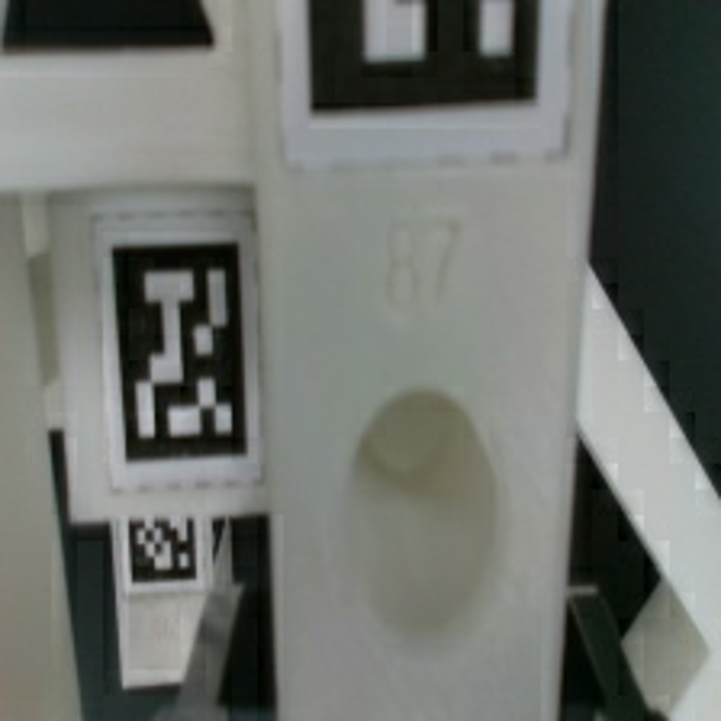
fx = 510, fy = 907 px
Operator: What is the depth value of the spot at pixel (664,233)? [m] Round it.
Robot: approx. 0.18 m
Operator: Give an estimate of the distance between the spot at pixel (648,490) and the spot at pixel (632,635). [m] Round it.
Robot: approx. 0.05 m
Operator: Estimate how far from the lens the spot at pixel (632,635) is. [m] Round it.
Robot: approx. 0.20 m
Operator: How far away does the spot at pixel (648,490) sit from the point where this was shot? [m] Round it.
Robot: approx. 0.17 m
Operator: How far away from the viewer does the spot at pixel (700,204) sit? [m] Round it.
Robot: approx. 0.18 m
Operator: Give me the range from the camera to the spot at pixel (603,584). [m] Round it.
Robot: approx. 0.20 m
